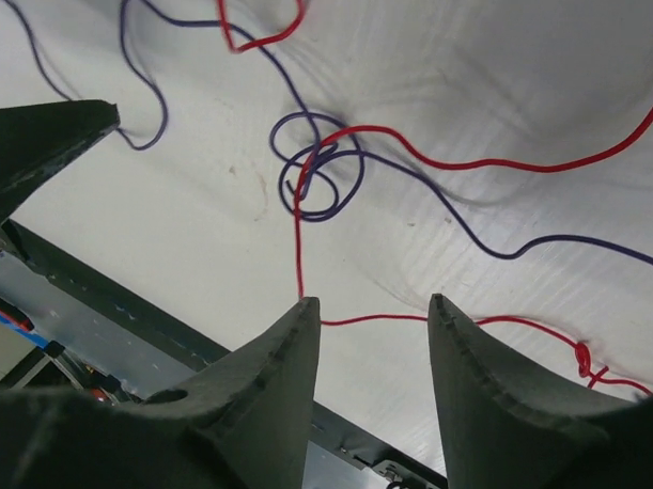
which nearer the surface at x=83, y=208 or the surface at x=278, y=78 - the surface at x=278, y=78
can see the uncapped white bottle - no
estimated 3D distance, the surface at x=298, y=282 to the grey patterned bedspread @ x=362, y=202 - grey patterned bedspread not visible
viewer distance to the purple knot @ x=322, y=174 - 18.4 cm
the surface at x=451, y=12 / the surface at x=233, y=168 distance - 12.4 cm
